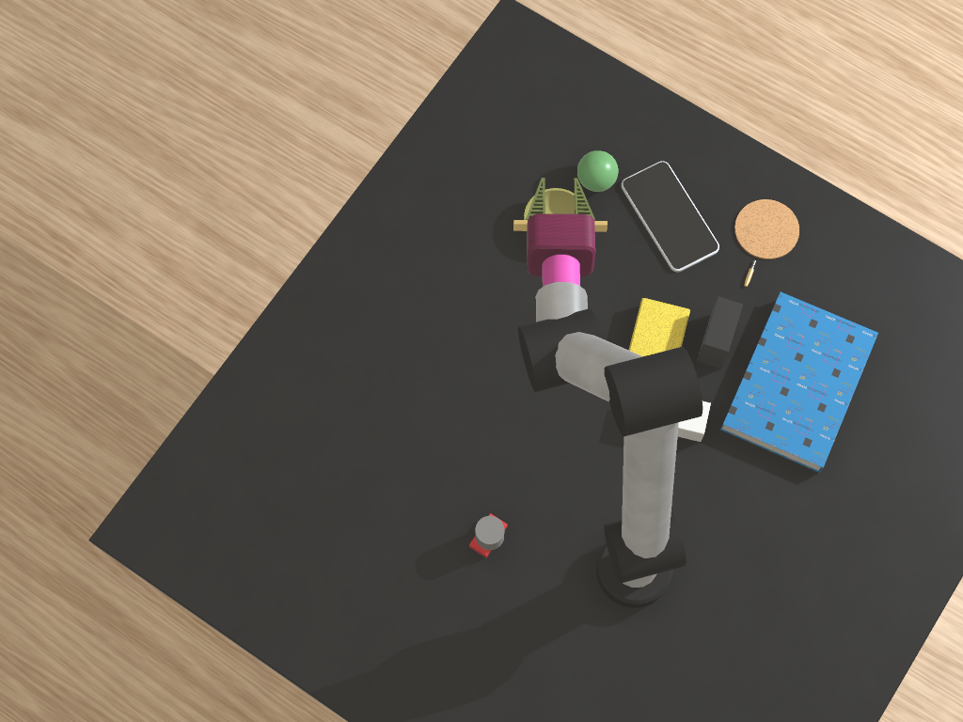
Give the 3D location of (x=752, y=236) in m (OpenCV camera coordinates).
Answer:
(0.375, -0.172, 2.191)

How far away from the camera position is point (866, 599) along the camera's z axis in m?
2.033

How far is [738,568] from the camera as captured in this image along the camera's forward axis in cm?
204.7

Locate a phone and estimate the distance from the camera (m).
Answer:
[670,216], 2.197 m

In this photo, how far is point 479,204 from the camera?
2214mm

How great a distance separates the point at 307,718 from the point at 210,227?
0.938 meters

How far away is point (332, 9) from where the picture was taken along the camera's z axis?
10.342 ft

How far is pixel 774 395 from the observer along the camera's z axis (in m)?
2.094

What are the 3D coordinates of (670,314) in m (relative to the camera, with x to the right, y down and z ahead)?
(0.253, -0.062, 2.129)

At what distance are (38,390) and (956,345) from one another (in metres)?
1.640

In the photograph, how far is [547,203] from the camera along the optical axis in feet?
7.228

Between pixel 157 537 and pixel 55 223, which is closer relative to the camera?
pixel 157 537

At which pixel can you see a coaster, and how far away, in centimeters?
(766, 229), 219.4 centimeters

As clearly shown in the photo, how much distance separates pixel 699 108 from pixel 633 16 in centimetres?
94.0

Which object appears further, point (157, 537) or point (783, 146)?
point (783, 146)

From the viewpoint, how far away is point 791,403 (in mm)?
2090

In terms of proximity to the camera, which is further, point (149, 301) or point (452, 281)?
point (149, 301)

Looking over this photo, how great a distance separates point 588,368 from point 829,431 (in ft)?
1.891

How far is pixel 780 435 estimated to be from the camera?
207.6 centimetres
